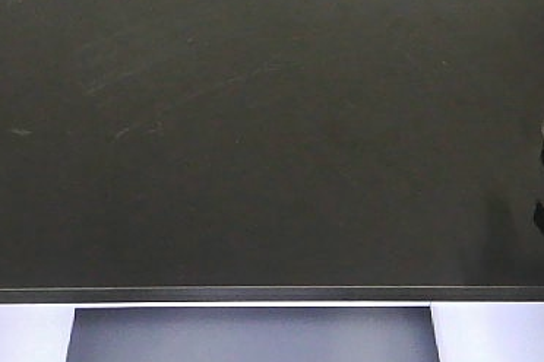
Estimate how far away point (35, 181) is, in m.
0.65
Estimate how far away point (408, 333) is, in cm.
138.8
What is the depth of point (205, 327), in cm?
140.8
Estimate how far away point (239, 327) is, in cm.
140.3
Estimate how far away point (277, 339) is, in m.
1.38
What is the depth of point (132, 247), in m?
0.61
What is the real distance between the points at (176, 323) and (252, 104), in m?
0.80
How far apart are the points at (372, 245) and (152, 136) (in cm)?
23.8
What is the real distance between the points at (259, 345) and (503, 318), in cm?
54.4
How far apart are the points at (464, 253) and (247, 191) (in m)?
0.20
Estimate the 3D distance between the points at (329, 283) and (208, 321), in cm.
86.4
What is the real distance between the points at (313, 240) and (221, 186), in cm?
10.0
